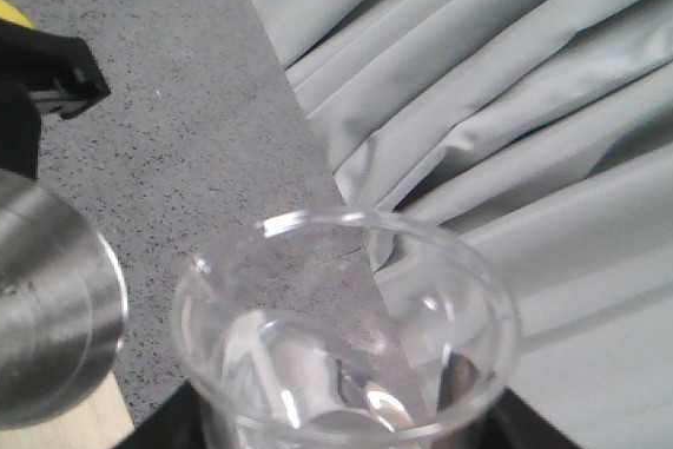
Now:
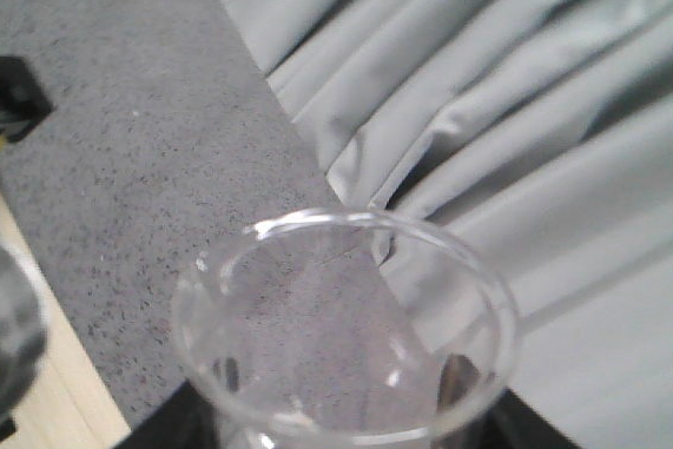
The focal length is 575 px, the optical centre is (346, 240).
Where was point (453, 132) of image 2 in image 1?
[466, 149]
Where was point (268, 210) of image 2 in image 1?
[276, 203]
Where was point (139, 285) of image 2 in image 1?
[147, 262]
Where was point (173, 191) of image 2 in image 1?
[188, 174]
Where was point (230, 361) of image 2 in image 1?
moved
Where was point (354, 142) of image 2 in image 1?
[365, 146]
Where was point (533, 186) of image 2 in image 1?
[538, 208]
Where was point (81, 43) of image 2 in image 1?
[111, 16]
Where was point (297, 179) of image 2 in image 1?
[306, 176]
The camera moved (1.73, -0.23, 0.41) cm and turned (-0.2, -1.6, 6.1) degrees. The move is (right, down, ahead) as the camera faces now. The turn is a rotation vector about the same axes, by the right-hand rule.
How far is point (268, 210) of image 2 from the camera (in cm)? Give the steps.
In image 1: (276, 203)
Lens distortion: small
Without the rotation = (276, 203) rotated by (0.2, 1.6, -6.1) degrees = (289, 208)
Parallax in x = 289 - 268 = 21 px
Pixels from centre = 289 - 346 = -57 px
Depth = (focal length * move right - pixels from centre * move ahead) / parallax = (575 * 1.73 - (-57) * 0.41) / 21 = (994.75 - (-23.37)) / 21 = 1018.12 / 21 = 48.5 cm
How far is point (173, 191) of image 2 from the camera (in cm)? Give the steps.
In image 1: (188, 174)
Lens distortion: small
Without the rotation = (188, 174) rotated by (0.2, 1.6, -6.1) degrees = (199, 189)
Parallax in x = 199 - 173 = 26 px
Pixels from centre = 199 - 346 = -147 px
Depth = (focal length * move right - pixels from centre * move ahead) / parallax = (575 * 1.73 - (-147) * 0.41) / 26 = (994.75 - (-60.27)) / 26 = 1055.02 / 26 = 40.6 cm
